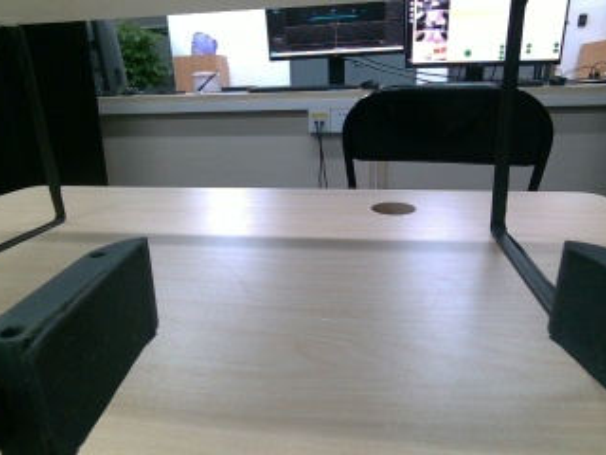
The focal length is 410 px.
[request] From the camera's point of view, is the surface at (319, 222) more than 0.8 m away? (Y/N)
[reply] N
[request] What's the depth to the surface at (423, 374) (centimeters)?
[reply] 20.4 cm
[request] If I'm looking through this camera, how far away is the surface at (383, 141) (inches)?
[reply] 35.9 in
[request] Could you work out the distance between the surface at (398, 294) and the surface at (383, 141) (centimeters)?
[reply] 68.7 cm
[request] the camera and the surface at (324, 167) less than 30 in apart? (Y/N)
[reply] N
